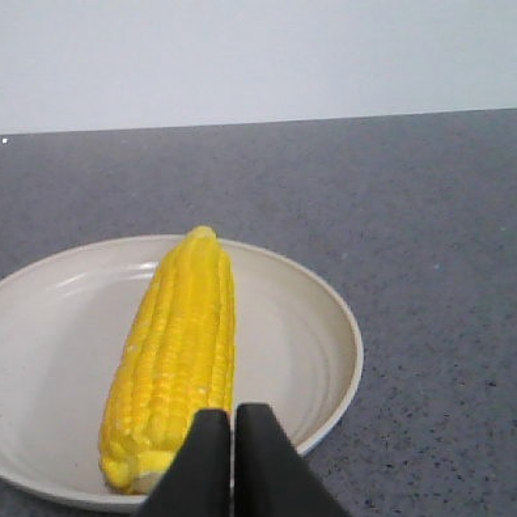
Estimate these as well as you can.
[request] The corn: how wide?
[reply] 4.9 cm
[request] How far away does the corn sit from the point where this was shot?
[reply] 25.9 cm
